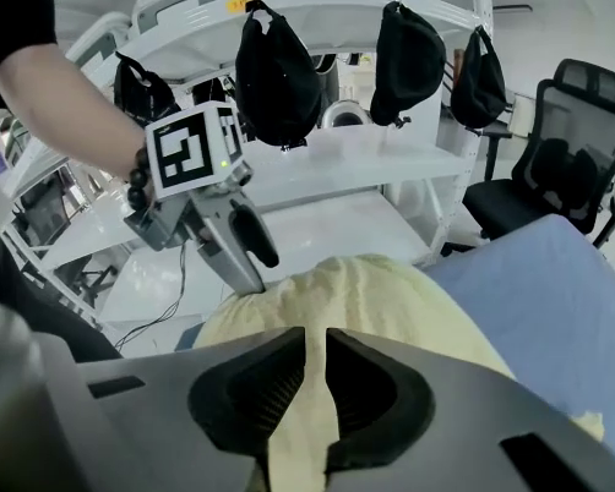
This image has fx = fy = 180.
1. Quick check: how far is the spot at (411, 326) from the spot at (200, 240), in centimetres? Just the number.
20.5
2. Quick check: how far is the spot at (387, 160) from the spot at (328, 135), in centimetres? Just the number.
38.3
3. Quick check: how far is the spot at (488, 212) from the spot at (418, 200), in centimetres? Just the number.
62.4
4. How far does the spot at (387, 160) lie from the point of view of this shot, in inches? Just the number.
18.1
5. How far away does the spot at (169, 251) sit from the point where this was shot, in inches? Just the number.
43.6
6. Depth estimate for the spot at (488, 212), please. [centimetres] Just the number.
49.9
